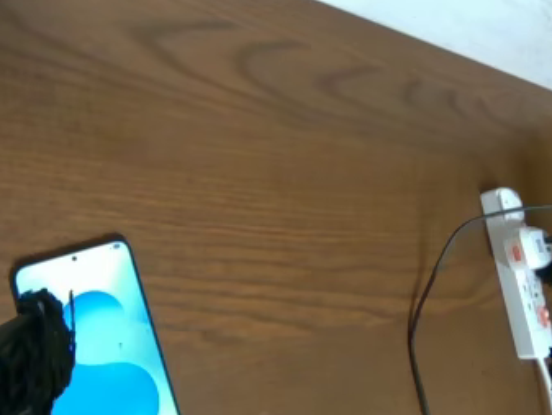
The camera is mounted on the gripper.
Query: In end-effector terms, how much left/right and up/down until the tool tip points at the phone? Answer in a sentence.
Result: Go 12.3 cm to the left and 21.5 cm down.
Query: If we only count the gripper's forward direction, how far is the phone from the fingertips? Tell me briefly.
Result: 15.4 cm.
